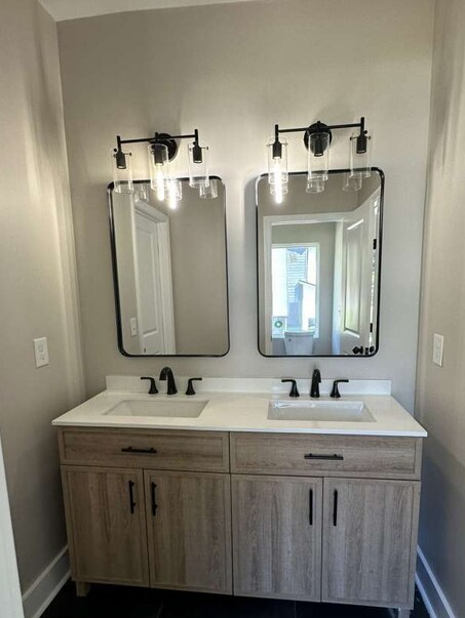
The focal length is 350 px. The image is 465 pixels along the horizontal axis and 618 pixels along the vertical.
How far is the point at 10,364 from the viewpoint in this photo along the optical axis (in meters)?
1.57

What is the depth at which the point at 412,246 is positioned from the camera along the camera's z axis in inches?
70.7

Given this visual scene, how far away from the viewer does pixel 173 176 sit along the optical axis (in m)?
1.95

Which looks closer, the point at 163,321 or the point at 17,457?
the point at 17,457

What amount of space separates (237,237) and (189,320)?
52 cm

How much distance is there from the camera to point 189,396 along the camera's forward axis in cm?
190

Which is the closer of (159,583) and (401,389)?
(159,583)

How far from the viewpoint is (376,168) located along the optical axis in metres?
1.79

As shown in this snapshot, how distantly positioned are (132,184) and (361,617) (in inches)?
93.9

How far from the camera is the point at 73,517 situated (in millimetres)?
1600

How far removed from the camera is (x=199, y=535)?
59.2 inches

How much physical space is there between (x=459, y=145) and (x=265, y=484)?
1.61 meters

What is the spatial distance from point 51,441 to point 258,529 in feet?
3.69

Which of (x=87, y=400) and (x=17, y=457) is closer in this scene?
(x=17, y=457)

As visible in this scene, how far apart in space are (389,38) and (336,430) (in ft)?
5.99

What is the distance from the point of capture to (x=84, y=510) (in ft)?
5.22

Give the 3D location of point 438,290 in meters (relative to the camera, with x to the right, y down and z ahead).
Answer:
(0.94, -0.08, 1.59)

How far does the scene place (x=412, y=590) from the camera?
4.46 ft

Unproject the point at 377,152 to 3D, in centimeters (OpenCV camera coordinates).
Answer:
(72, -77, 180)

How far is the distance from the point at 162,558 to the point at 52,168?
77.9 inches

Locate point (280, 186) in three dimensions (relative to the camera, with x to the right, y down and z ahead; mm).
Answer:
(242, -598, 1801)
